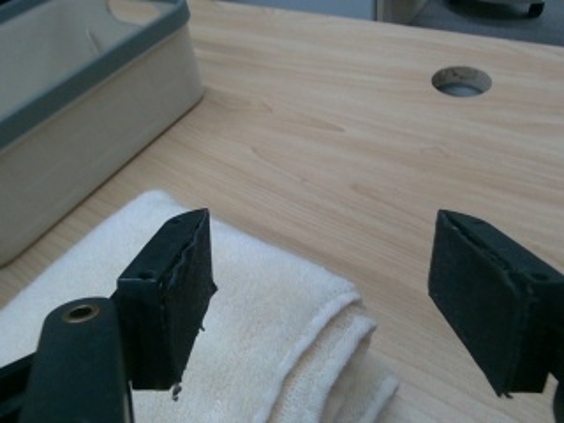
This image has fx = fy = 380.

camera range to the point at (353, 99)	34 centimetres
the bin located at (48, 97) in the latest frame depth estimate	24 centimetres
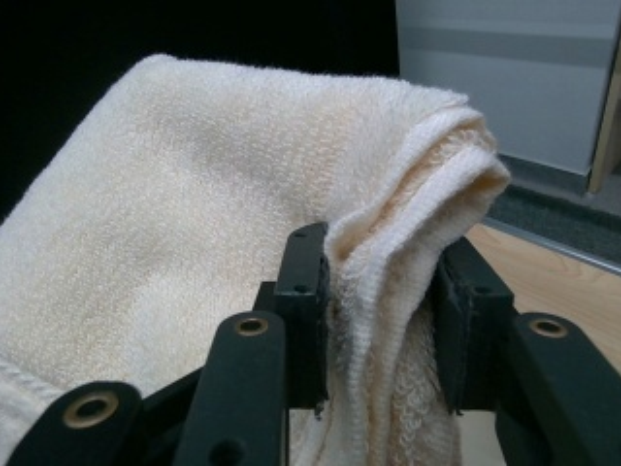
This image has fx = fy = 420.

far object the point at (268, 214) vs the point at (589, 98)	the point at (589, 98)
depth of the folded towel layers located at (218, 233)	14 centimetres
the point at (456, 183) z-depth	8 centimetres
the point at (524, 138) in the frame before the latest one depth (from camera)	27 centimetres
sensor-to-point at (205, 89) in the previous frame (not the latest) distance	38 centimetres
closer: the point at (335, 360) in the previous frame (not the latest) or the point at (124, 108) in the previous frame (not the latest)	the point at (335, 360) in the previous frame (not the latest)
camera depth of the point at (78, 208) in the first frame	29 centimetres
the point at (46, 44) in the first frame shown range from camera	40 centimetres
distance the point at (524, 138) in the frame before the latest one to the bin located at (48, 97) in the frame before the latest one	33 centimetres
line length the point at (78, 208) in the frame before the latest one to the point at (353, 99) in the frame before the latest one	24 centimetres
